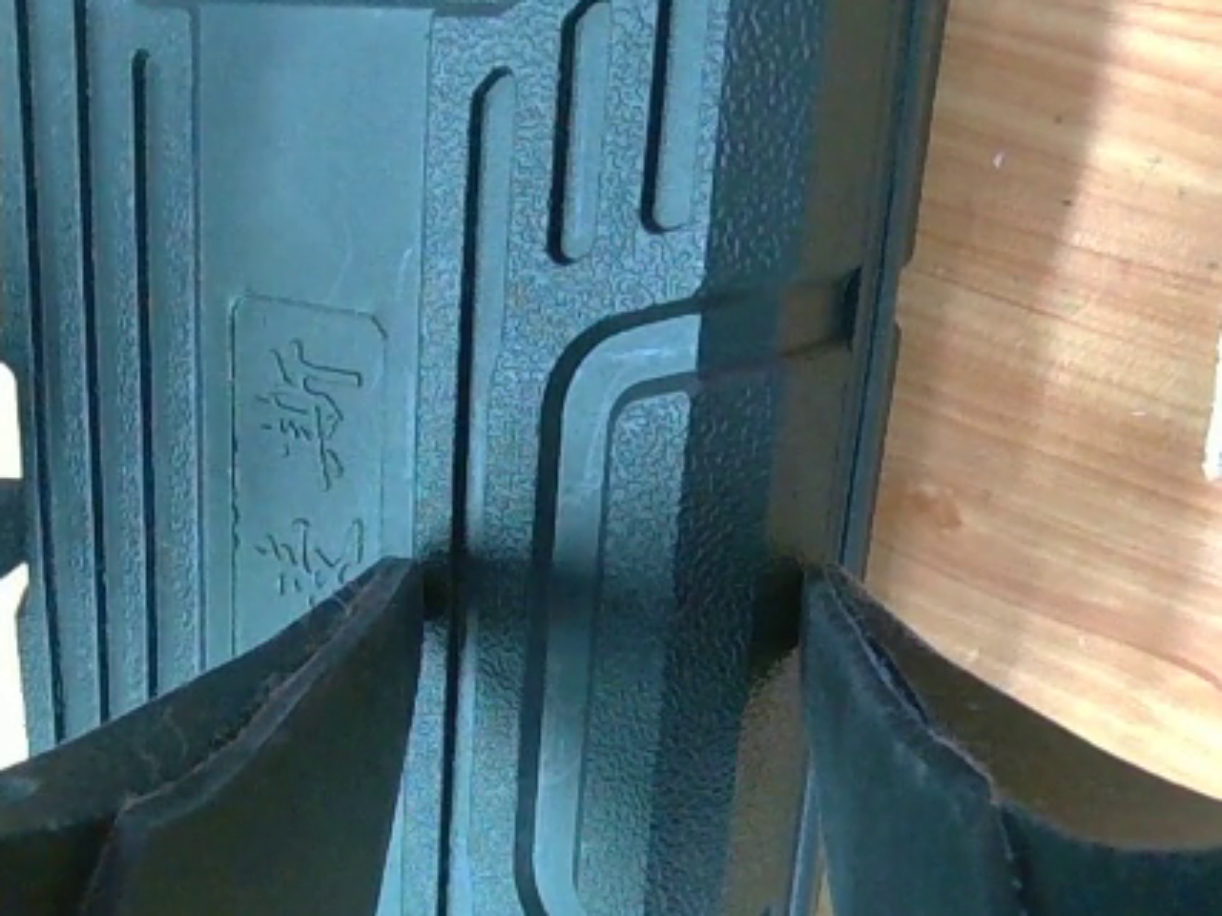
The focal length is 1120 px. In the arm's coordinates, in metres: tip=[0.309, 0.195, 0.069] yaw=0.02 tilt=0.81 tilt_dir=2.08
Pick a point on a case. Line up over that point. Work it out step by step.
Case: at (324, 110)
Going straight down, the gripper lands at: (610, 590)
Error right in the image ~ -0.035 m
Error up in the image ~ 0.063 m
Image right, in the arm's axes = (cos(yaw), sin(yaw)) = (cos(0.02), sin(0.02)) = (1.000, 0.020)
Image up, in the arm's axes = (-sin(yaw), cos(yaw)) = (-0.020, 1.000)
Move = error right * image right + error up * image up = -0.035 * (1.000, 0.020) + 0.063 * (-0.020, 1.000) = (-0.036, 0.062) m
New position = tip + move = (0.309, 0.195) + (-0.036, 0.062) = (0.273, 0.257) m
Length of the move = sqrt((-0.036)**2 + 0.062**2) = 0.072 m
Lined up before moving (within 0.02 m)? 0.072 >= 0.02, so no
